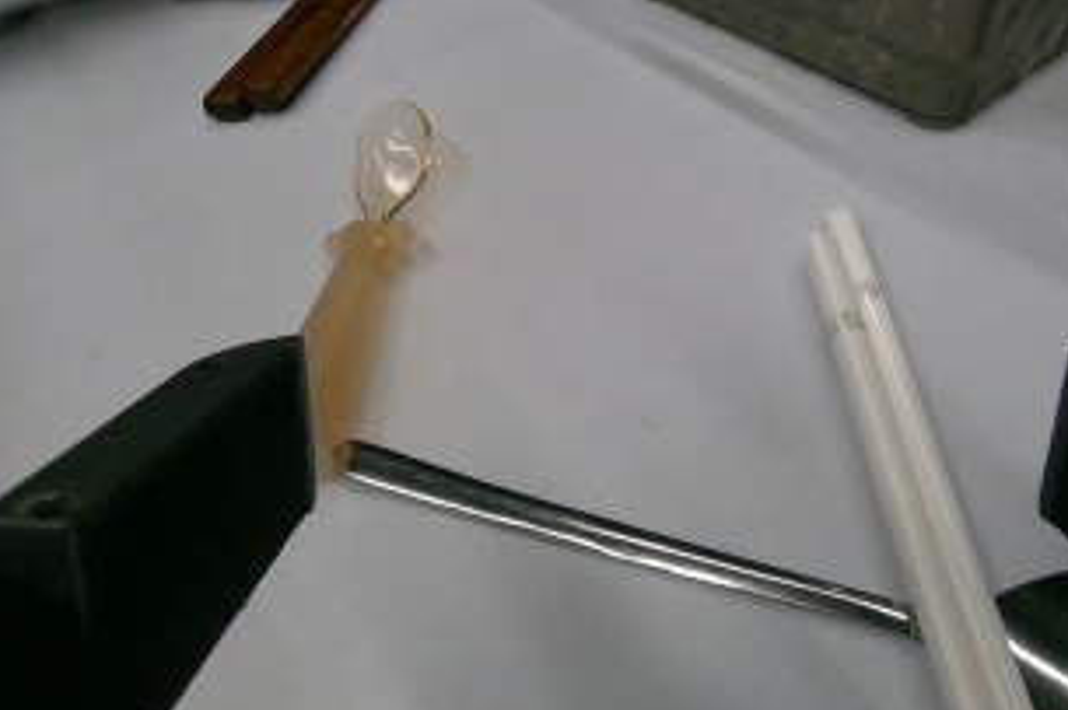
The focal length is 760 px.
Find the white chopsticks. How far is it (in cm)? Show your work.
Position in the image: (898, 424)
Endpoints: (875, 488), (944, 463)
Apparent size = sqrt((944 - 875)**2 + (488 - 463)**2) = 73 px
True size ~ 1.4 cm
Distance = focal length * true size / apparent size = 760 * 1.4 / 73 = 14.6 cm
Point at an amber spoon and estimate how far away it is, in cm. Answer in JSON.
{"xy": [365, 260], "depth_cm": 21.1}
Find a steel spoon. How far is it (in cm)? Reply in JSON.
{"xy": [628, 543], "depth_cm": 15.2}
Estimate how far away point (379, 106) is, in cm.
28.3
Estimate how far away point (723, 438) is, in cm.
16.5
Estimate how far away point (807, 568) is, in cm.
14.3
